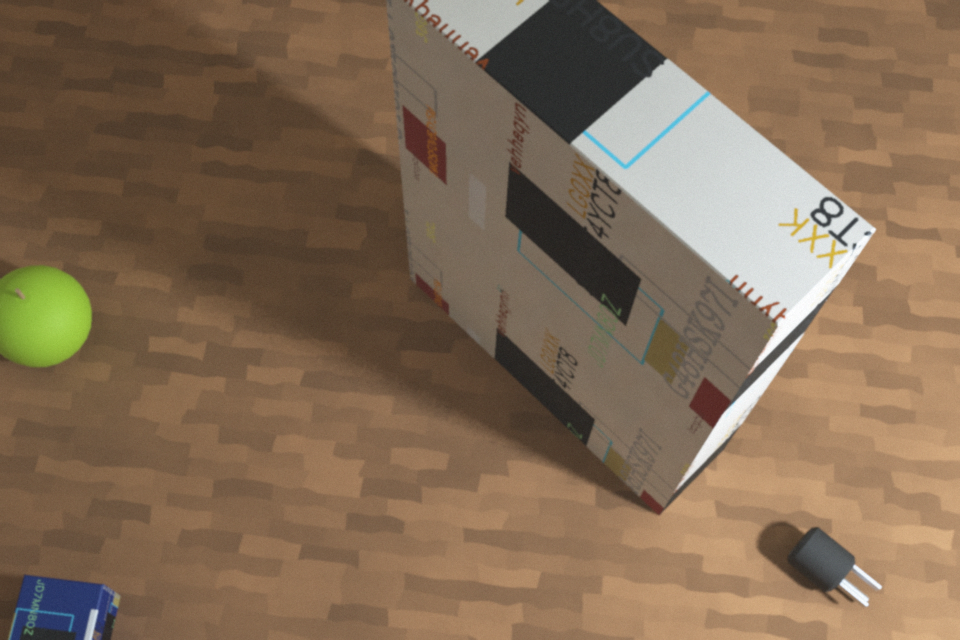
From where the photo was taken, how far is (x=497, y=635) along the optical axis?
70.1cm

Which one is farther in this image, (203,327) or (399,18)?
(203,327)

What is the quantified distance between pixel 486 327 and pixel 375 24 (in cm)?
25.3

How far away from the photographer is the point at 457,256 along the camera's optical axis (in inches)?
26.82

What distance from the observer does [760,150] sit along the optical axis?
1.586 ft

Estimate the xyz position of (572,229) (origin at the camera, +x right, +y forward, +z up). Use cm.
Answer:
(4.0, 53.8, 3.9)

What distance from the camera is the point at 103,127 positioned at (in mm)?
821

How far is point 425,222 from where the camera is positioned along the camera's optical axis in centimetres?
68.3

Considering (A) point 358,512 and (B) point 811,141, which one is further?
(B) point 811,141

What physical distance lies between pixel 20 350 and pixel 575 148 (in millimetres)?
390

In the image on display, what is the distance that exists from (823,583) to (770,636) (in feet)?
0.14

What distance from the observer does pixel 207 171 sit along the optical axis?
810 mm

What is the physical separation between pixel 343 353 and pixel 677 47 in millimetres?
313

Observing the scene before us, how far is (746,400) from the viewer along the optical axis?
59.8 cm

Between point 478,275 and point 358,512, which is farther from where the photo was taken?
point 358,512

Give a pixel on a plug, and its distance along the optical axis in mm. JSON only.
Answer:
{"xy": [828, 564], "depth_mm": 690}

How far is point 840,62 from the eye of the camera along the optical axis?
85.0 centimetres

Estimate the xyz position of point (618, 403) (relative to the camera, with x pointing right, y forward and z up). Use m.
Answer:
(0.072, 0.647, -0.043)
